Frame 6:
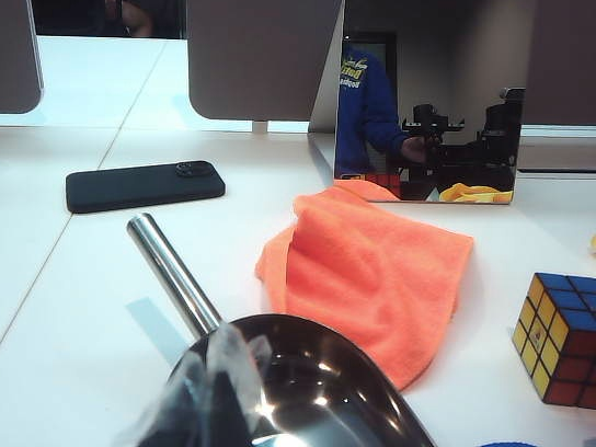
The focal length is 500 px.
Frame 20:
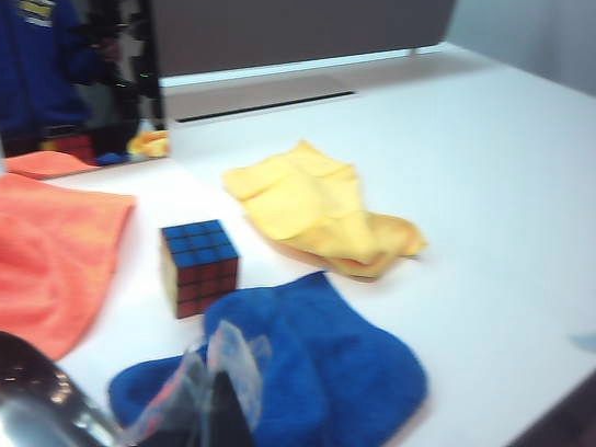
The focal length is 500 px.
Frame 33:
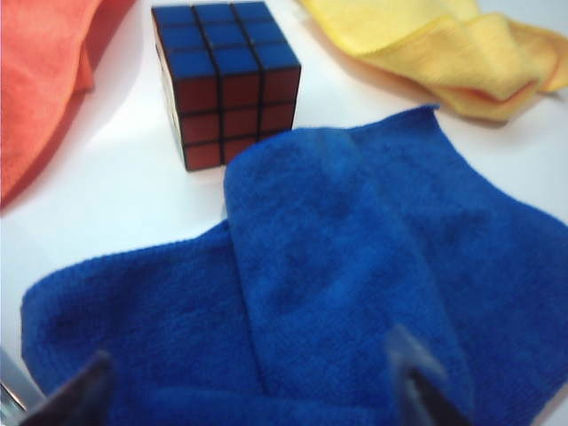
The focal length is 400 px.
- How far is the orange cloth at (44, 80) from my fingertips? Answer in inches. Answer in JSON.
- {"result_in": 7.9}
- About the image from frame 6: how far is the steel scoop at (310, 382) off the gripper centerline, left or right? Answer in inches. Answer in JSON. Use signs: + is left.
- {"left_in": -1.5}
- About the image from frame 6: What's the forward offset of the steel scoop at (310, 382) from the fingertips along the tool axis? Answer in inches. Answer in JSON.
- {"result_in": 4.5}
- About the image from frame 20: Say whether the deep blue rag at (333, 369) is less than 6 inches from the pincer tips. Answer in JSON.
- {"result": false}
